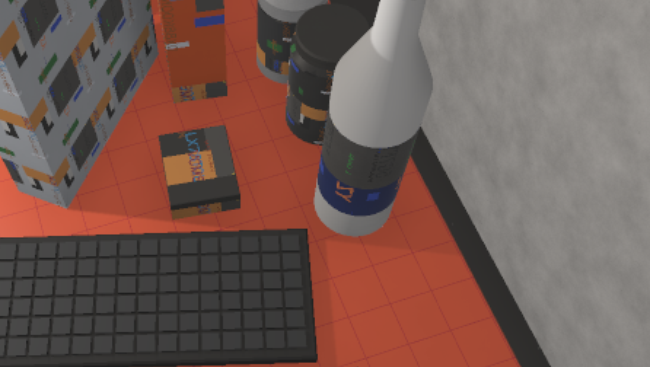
(1) What's the depth to the bottle @ 286,2?
Solution: 73.1 cm
(2) which one closer to camera, the keyboard @ 117,302 or the box @ 38,24?
Solution: the box
(3) Nearer to camera: pixel 153,77, or pixel 191,316?
Solution: pixel 191,316
(4) how far the bottle @ 286,2 from the box @ 38,24
Solution: 24.8 cm
